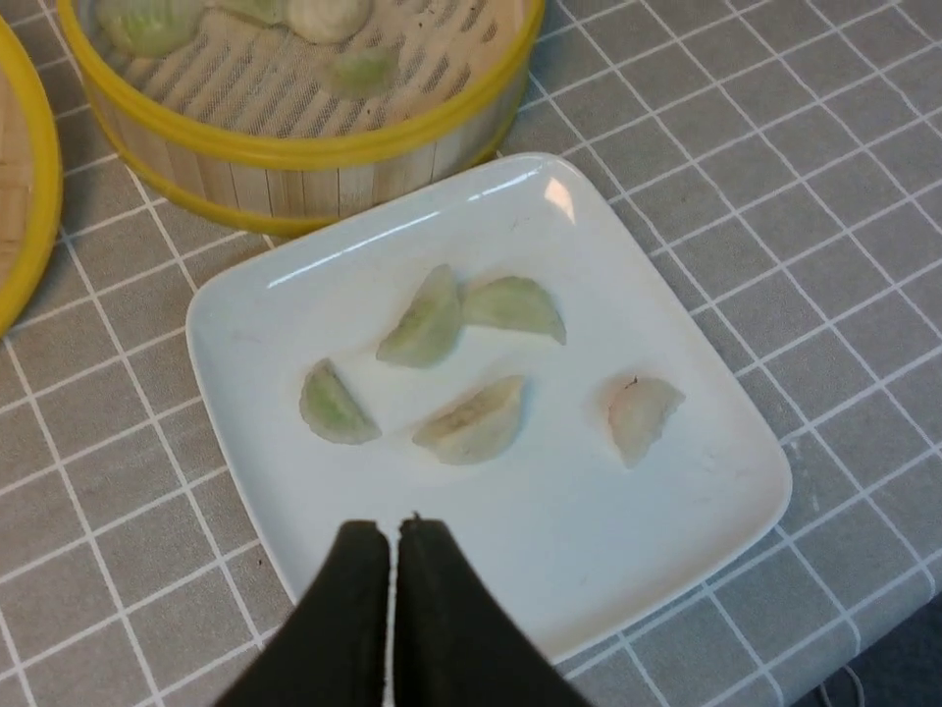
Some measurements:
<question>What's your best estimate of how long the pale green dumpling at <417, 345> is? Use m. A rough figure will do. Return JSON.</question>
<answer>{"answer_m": 0.05}</answer>
